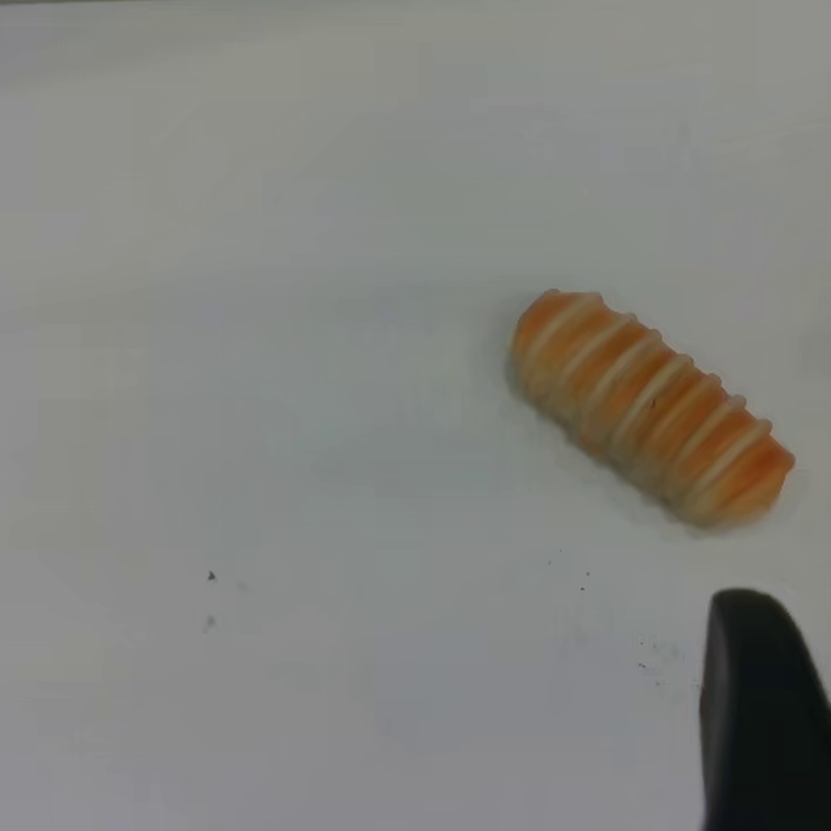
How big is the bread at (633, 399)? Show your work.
Real size ~ 14.5 cm
Edges: (521, 316), (771, 502)
Size in pixels = sqrt((771 - 521)**2 + (502 - 316)**2) = 312 px
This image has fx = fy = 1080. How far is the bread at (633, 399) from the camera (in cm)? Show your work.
Distance from the camera = focal length * real size / size in pixels = 1080 * 14.5 / 312 = 50.2 cm
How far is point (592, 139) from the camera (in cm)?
60.8
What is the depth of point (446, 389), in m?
0.530
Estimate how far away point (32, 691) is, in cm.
45.4
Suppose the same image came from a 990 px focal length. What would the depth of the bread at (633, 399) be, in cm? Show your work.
Distance from the camera = focal length * real size / size in pixels = 990 * 14.5 / 312 = 46.0 cm
